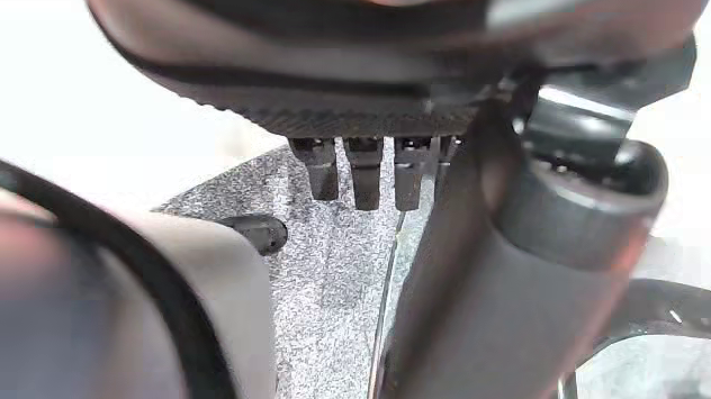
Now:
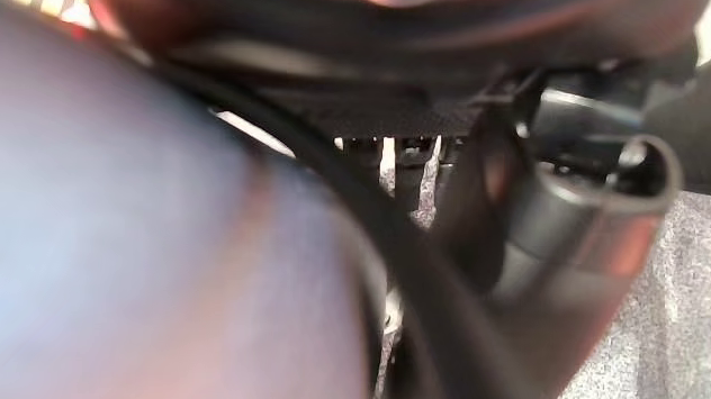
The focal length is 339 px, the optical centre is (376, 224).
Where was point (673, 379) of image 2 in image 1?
hidden
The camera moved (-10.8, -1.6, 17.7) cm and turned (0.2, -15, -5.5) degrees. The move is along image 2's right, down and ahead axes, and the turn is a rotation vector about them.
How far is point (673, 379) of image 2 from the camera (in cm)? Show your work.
Match in image 1: hidden, so can't triangulate
Depth ≈ 53.5 cm
